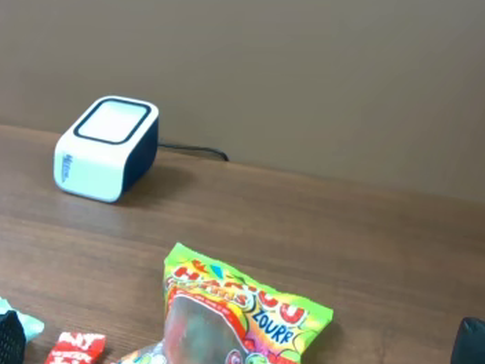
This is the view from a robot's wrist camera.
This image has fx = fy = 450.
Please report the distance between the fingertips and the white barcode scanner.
43 centimeters
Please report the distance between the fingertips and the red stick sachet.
25 centimeters
